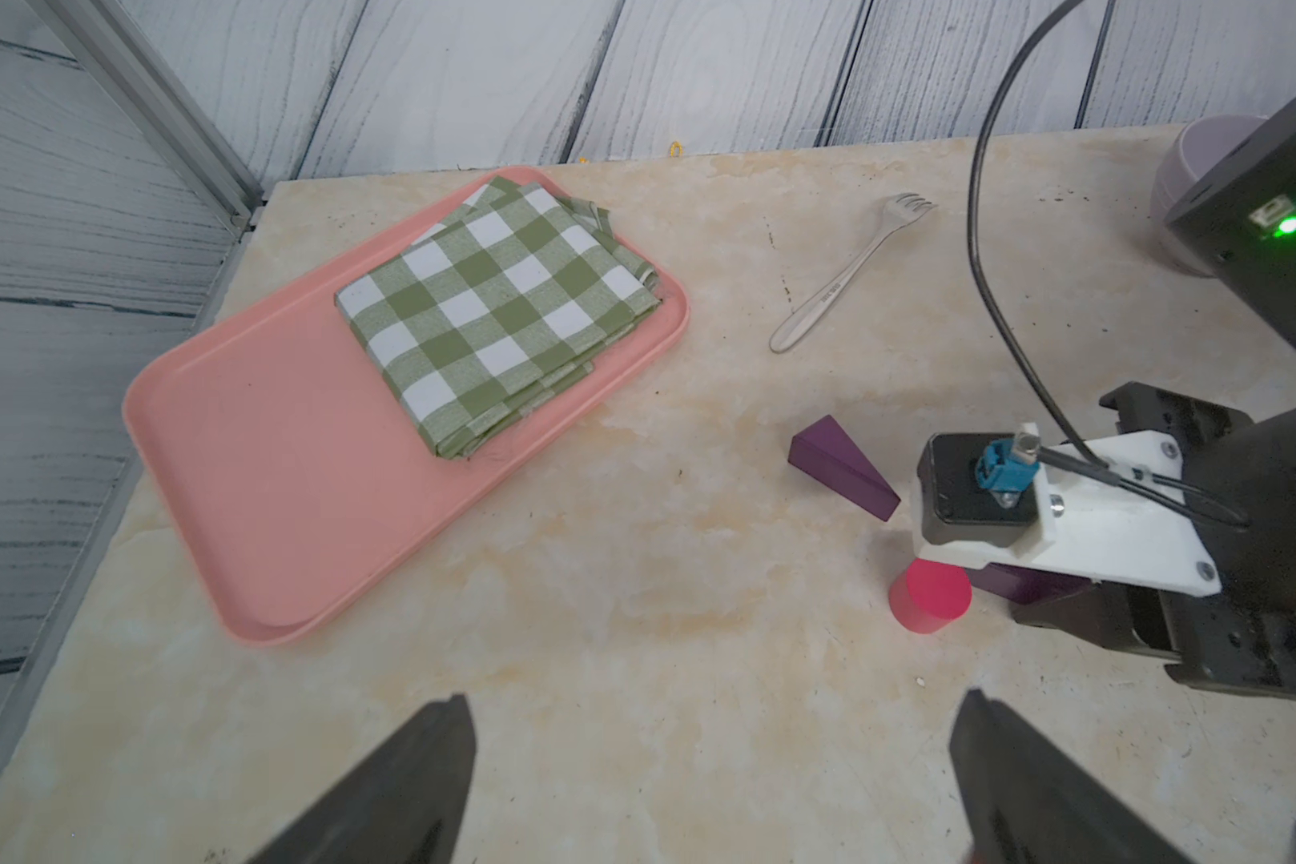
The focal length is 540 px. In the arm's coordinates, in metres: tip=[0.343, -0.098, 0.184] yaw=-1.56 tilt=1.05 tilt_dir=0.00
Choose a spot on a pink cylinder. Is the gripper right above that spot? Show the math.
Pink cylinder: at (932, 588)
Where the gripper would land: (692, 759)
Offset right in the image ≈ 0.110 m
Offset up in the image ≈ 0.062 m
Image right, in the arm's axes = (cos(yaw), sin(yaw)) = (cos(-1.56), sin(-1.56)) = (0.011, -1.000)
Image up, in the arm's axes = (-sin(yaw), cos(yaw)) = (1.000, 0.011)
Move = offset right * image right + offset up * image up = 0.110 * (0.011, -1.000) + 0.062 * (1.000, 0.011) = (0.063, -0.109) m
Goal = tip + move = (0.343, -0.098) + (0.063, -0.109) = (0.406, -0.207) m
Length of the move = sqrt(0.063^2 + (-0.109)^2) = 0.126 m
Lined up (within 0.02 m)? 0.126 >= 0.02, so no
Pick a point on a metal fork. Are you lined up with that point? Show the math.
Metal fork: at (906, 208)
Where the gripper would land: (692, 759)
Offset right in the image ≈ 0.158 m
Offset up in the image ≈ 0.328 m
Image right, in the arm's axes = (cos(yaw), sin(yaw)) = (cos(-1.56), sin(-1.56)) = (0.011, -1.000)
Image up, in the arm's axes = (-sin(yaw), cos(yaw)) = (1.000, 0.011)
Move = offset right * image right + offset up * image up = 0.158 * (0.011, -1.000) + 0.328 * (1.000, 0.011) = (0.330, -0.154) m
Goal = tip + move = (0.343, -0.098) + (0.330, -0.154) = (0.673, -0.252) m
Length of the move = sqrt(0.330^2 + (-0.154)^2) = 0.364 m
Lined up (within 0.02 m)? 0.364 >= 0.02, so no
